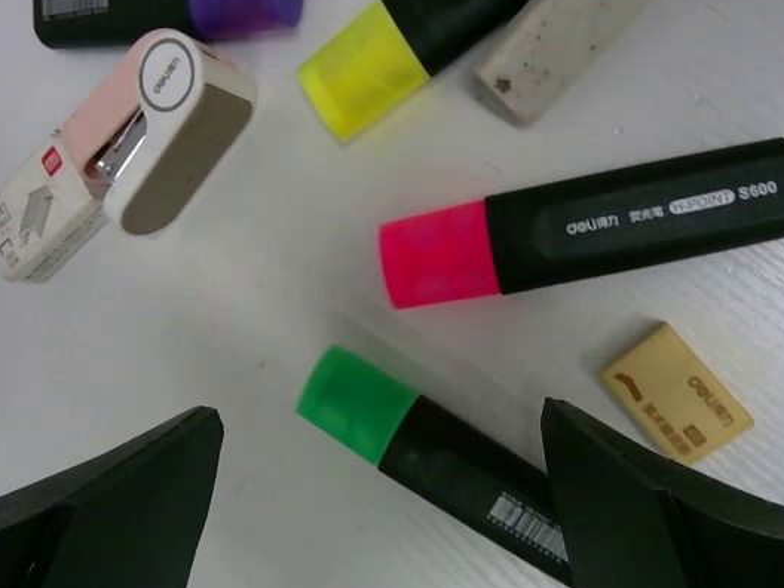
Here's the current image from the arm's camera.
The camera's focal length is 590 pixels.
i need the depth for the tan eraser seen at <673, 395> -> 14.7 cm
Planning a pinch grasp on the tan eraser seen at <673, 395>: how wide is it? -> 2.1 cm
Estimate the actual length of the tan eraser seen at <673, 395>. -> 3.2 cm
